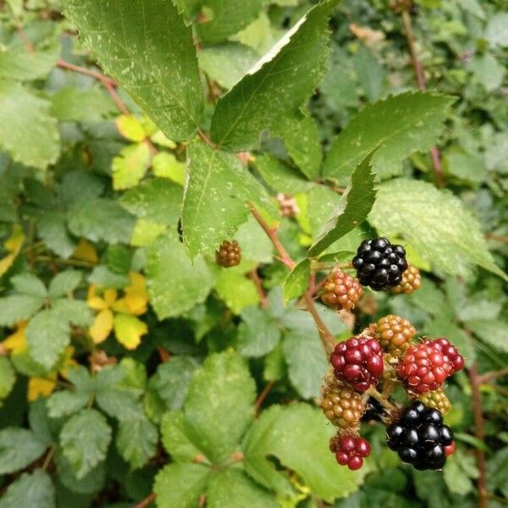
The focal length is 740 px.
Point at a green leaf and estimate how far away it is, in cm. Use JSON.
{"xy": [432, 224], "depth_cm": 29.3}
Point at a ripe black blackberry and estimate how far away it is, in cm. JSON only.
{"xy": [420, 437], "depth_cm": 23.5}
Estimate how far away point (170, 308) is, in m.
0.330
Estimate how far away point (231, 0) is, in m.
0.299
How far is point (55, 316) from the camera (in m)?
0.370
